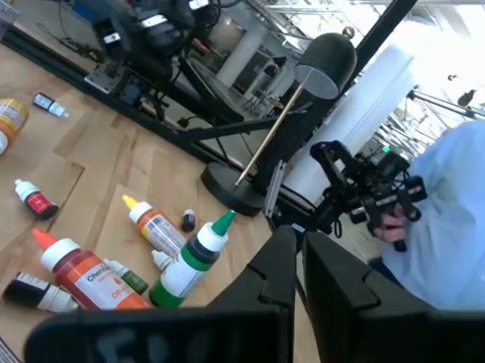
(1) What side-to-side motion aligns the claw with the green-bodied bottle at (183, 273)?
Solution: 0.07 m to the left
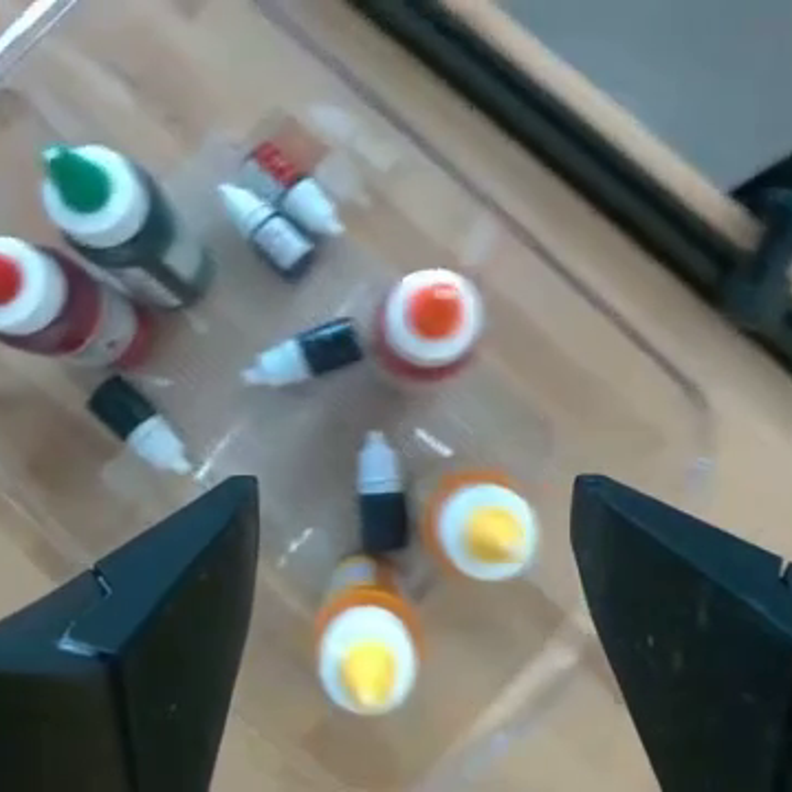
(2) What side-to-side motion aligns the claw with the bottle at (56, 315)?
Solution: 0.11 m to the left
